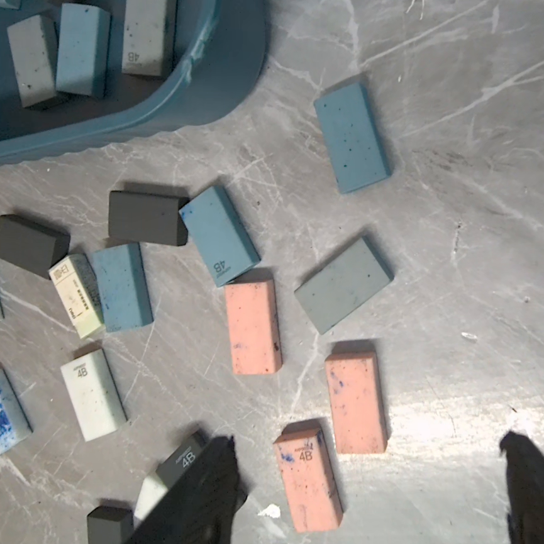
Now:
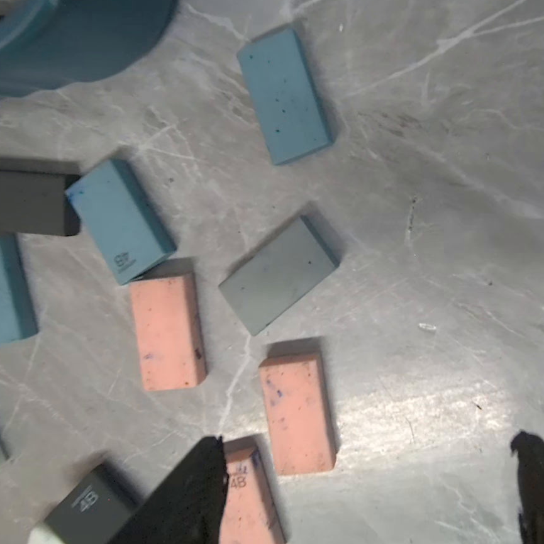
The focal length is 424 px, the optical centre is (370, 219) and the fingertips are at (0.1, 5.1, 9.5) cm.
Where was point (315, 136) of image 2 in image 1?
[376, 170]
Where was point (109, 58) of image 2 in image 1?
[216, 109]
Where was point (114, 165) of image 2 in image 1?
[216, 190]
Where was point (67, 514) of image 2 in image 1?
[172, 468]
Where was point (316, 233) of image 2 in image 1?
[374, 250]
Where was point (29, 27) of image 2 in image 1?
[170, 98]
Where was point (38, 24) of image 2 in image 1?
[176, 95]
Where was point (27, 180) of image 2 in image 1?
[150, 201]
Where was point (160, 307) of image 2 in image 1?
[247, 306]
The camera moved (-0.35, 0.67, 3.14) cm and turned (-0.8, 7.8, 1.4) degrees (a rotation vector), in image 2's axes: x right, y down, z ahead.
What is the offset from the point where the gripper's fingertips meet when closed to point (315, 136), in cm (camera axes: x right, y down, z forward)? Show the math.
Same point in image 1: (376, 170)
Lens distortion: small
Corrected for the turn = (376, 170) rotated by (0.8, -7.8, -1.4) degrees = (317, 164)
Parallax in y = 164 - 136 = 28 px
Pixels from centre = 164 - 219 = -55 px
Depth = (focal length * move down - pixels from centre * move ahead) / parallax = (424 * 0.67 - (-55) * 3.14) / 28 = (284.08 - (-172.7)) / 28 = 456.78 / 28 = 16.3 cm
Right of the camera ~ -2.1 cm
Down from the camera ~ -3.0 cm
From the fingertips = (right, down, depth) - fingertips = (-2.1, -3.0, 16.3) - (0.1, 5.1, 9.5) = (-2.2, -8.1, 6.8) cm
Between the fingers? no
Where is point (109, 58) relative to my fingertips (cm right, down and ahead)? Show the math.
Same point in image 1: (216, 109)
Lens distortion: small
Corrected for the turn = (216, 109) rotated by (0.8, -7.8, -1.4) degrees = (143, 100)
Parallax in y = 100 - 58 = 42 px
Pixels from centre = 100 - 219 = -119 px
Depth = (focal length * move down - pixels from centre * move ahead) / parallax = (424 * 0.67 - (-119) * 3.14) / 42 = (284.08 - (-373.66)) / 42 = 657.74 / 42 = 15.7 cm
Right of the camera ~ -9.7 cm
Down from the camera ~ -5.5 cm
From the fingertips = (right, down, depth) - fingertips = (-9.7, -5.5, 15.7) - (0.1, 5.1, 9.5) = (-9.8, -10.6, 6.2) cm
Between the fingers? no
